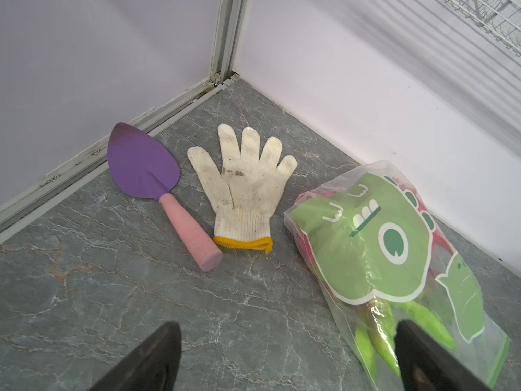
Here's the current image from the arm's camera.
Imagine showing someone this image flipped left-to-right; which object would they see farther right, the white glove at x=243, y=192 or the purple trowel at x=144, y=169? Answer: the purple trowel
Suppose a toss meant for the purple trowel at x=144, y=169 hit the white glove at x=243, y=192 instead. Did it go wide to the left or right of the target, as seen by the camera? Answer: right
